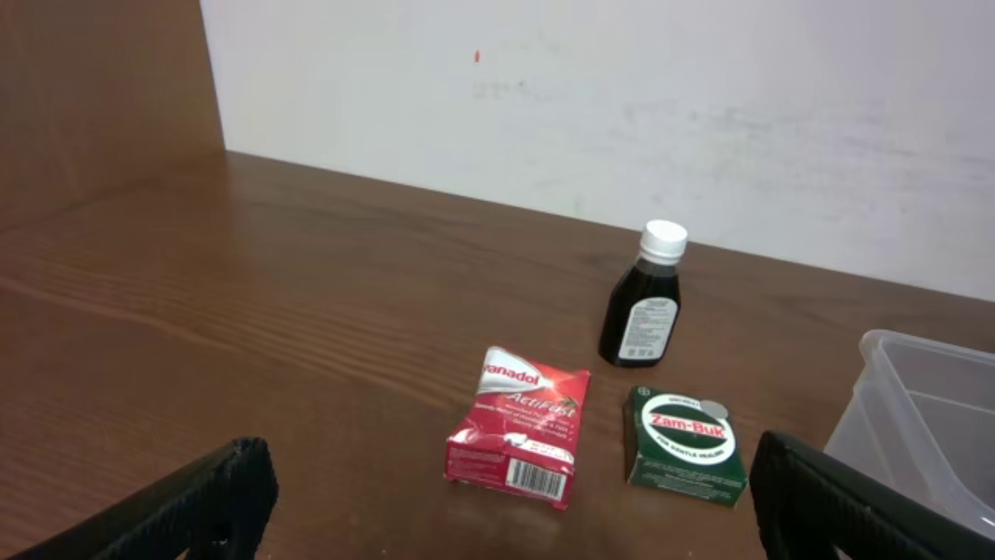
Prompt: Sideways, where's the white cap compared to the fingertips? (Unit: centimeters) Format: JSON Positive means left.
Response: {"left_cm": -10.8}

Prompt: Ignoring left-right and up-down, how far ahead of the fingers along the tool axis is the white cap? (Unit: centimeters) Format: JSON
Response: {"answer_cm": 24.4}

Prompt: What's the approach-axis offset to the green Zam-Buk box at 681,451 from the fingertips? (Unit: centimeters) Format: JSON
Response: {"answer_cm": 14.4}

Prompt: Looking at the image, how far left or right of the fingertips is the red Panadol packet? (Unit: centimeters) Format: JSON Count left as positive.
Response: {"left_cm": -0.7}

Prompt: Are my fingertips within 12 cm of the container at 913,436? Format: JSON
Response: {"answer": false}

